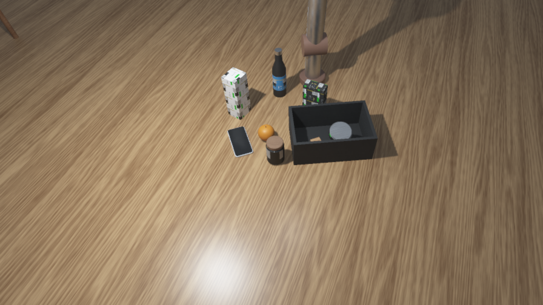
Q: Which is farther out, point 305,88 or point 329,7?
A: Probably point 329,7.
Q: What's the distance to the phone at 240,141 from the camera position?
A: Roughly 1.43 m from the viewpoint.
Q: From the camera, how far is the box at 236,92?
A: Maybe 1.40 m.
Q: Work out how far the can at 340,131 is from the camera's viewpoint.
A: Roughly 1.32 m.
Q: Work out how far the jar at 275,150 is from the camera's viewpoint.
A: The jar at 275,150 sits about 1.28 m away.
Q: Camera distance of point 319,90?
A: Maybe 1.36 m.
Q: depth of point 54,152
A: Estimated at 1.45 m.
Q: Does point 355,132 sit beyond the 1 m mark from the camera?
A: yes
